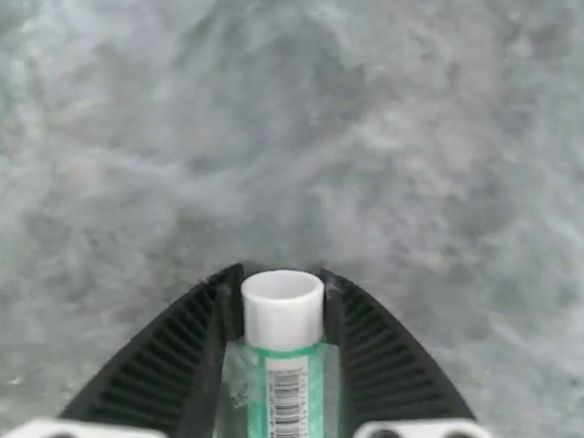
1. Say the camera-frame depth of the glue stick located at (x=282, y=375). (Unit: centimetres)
I'd estimate 11.3 cm.
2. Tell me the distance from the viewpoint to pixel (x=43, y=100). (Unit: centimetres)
Pixel (x=43, y=100) sits about 10.9 cm away.
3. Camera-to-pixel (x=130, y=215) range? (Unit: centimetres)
Estimated at 11.7 cm.
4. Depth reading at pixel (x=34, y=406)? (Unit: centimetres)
I'd estimate 12.9 cm.
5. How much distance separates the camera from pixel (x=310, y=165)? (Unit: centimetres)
Maybe 11.5 cm.
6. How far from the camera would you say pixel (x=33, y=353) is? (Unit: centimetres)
Close to 12.4 cm.
